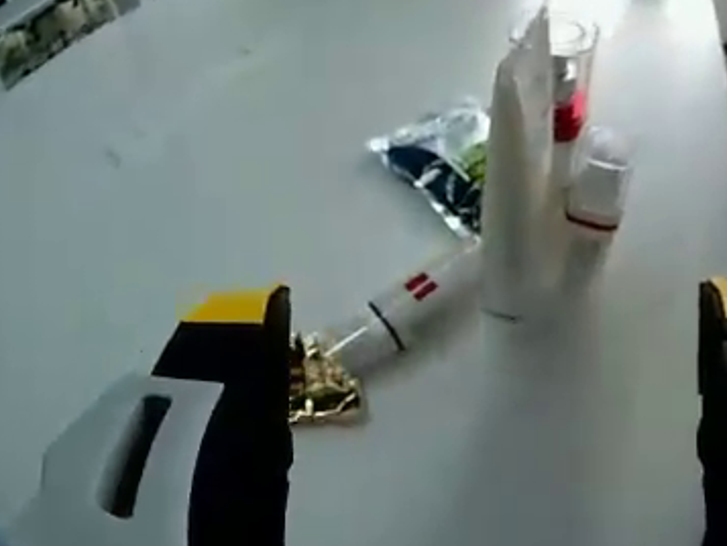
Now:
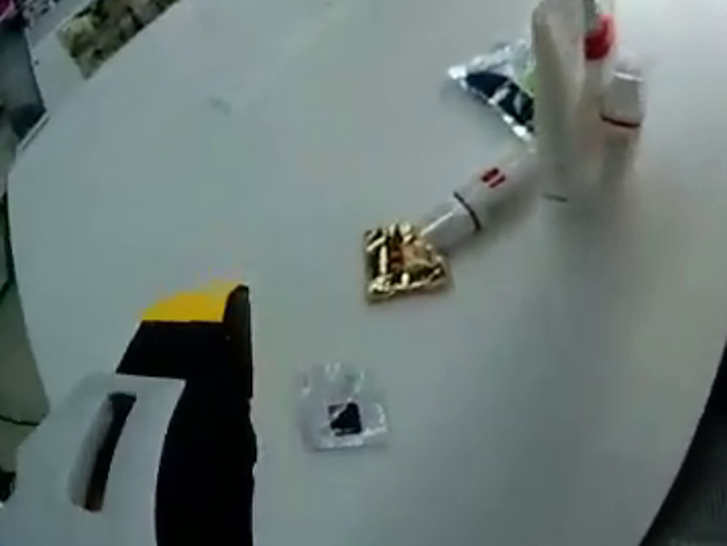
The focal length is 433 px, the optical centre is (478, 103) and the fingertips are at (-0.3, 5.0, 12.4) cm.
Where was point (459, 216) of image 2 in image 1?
[375, 334]
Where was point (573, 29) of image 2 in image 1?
[543, 98]
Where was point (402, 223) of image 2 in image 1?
[305, 332]
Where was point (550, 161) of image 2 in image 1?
[499, 258]
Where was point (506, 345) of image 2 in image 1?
[443, 494]
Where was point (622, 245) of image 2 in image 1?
[587, 363]
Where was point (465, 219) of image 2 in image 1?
[383, 337]
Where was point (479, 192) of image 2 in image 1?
[401, 306]
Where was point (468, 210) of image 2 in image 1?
[386, 326]
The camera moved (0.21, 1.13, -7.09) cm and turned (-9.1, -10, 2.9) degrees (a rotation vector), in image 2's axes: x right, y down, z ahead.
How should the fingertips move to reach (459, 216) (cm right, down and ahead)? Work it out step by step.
Match in image 1: (375, 334)
Lens distortion: too large to triangulate
Depth: about 30.5 cm
Right of the camera: about -1.4 cm
Down from the camera: about 8.2 cm
From the fingertips = (right, down, depth) - fingertips = (-1.4, 8.2, 30.5) - (-0.3, 5.0, 12.4) = (-1.1, 3.2, 18.1) cm
Would the fingertips close on that exact spot? no
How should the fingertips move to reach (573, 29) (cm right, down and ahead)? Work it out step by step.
Match in image 1: (543, 98)
Lens distortion: small
Without the rotation = (543, 98) rotated by (9.1, 10, -2.9) degrees = (623, 21)
Disparity in x = 623 - 573 = 50 px
Pixels from centre = 623 - 478 = 145 px
Depth = (focal length * move right - pixels from centre * move ahead) / disparity = (433 * 0.21 - 145 * (-7.09)) / 50 = (90.93 - (-1028.05)) / 50 = 1118.98 / 50 = 22.4 cm
Right of the camera: about 5.1 cm
Down from the camera: about -3.9 cm
From the fingertips = (right, down, depth) - fingertips = (5.1, -3.9, 22.4) - (-0.3, 5.0, 12.4) = (5.4, -8.9, 10.0) cm
Would the fingertips close on that exact spot? no
